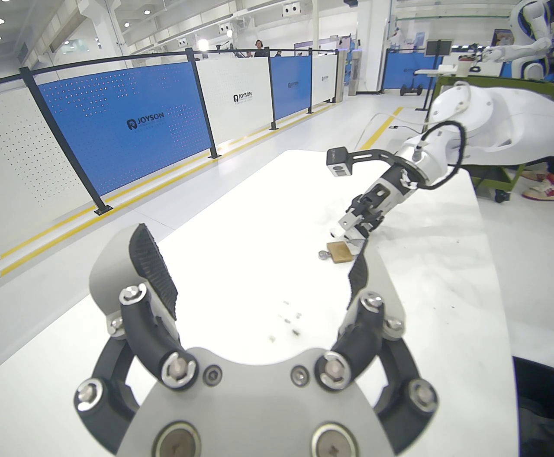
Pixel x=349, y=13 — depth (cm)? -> 437.2
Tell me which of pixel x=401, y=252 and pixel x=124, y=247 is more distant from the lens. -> pixel x=401, y=252
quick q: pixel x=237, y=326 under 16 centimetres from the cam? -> no
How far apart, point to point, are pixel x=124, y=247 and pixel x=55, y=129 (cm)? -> 214.5
